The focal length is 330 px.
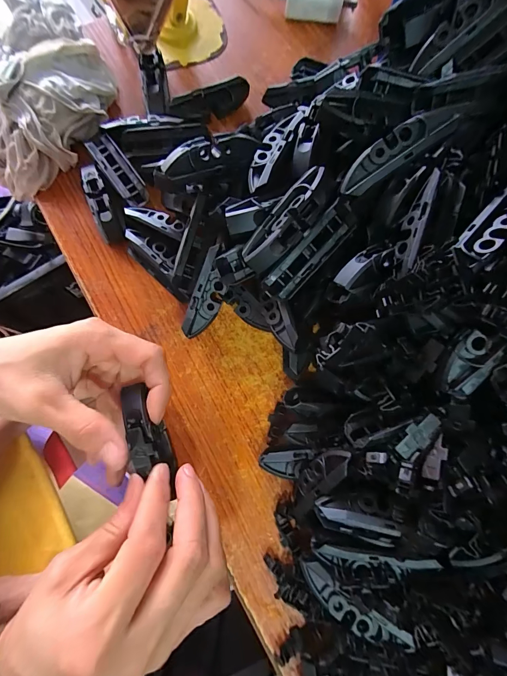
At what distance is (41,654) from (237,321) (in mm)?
204

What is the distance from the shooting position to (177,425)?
0.796ft

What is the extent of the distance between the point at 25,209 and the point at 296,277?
627 mm

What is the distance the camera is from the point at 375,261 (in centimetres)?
18.9

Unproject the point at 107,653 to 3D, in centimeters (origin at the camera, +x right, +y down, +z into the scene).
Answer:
(-5.7, 12.4, 12.9)

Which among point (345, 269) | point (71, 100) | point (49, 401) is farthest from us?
point (71, 100)

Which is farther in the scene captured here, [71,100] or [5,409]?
[71,100]

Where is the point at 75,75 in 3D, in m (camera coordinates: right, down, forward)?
(-0.147, -0.216, 0.272)

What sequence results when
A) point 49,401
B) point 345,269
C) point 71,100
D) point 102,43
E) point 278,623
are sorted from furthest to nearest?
point 102,43 > point 71,100 > point 278,623 > point 345,269 > point 49,401

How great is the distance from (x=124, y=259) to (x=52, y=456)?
15.76 inches

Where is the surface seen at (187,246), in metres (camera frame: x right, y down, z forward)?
(-0.046, -0.065, 0.233)

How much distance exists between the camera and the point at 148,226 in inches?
9.94

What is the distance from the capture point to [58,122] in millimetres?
266

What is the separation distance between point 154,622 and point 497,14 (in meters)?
0.367

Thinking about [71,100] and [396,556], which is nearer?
[396,556]

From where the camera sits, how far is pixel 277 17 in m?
0.329

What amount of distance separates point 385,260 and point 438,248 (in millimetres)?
31

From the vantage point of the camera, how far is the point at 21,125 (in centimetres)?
26.0

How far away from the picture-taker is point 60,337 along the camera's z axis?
0.594 feet

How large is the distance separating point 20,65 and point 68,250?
151mm

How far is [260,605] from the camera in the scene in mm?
219

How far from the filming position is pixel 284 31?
0.334 meters

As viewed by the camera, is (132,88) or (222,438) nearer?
(222,438)
